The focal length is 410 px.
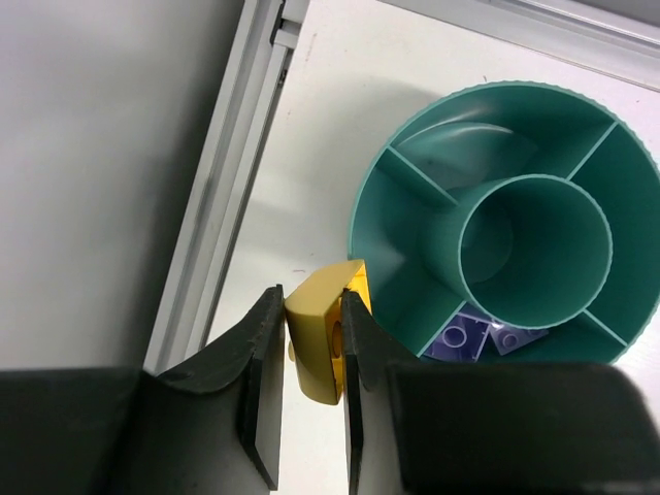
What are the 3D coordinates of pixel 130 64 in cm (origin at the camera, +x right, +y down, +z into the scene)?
(-13.2, -11.9, 26.0)

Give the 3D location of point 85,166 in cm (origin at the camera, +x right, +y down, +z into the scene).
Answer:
(-15.5, -5.1, 25.0)

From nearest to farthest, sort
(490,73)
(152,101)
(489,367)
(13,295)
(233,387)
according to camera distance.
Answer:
(489,367)
(233,387)
(13,295)
(490,73)
(152,101)

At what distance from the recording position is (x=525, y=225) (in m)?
0.235

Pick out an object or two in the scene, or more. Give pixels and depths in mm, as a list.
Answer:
- yellow lego (321,352): 133 mm
- teal bowl (495,92): 188 mm
- metal rail (222,197): 311 mm

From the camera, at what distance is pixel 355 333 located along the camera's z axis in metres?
0.099

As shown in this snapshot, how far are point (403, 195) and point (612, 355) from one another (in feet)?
0.456

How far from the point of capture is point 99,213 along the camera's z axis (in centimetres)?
27.9

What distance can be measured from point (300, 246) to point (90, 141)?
147mm

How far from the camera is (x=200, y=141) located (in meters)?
0.383

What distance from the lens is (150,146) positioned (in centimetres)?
31.3

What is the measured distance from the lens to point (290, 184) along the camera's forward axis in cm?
28.0

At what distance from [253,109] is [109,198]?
121mm

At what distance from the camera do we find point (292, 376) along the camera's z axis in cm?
29.2

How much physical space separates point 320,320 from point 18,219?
18.6cm

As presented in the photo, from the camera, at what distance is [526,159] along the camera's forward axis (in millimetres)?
249

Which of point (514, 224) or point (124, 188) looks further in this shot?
point (124, 188)

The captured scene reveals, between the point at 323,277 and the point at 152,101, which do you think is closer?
the point at 323,277
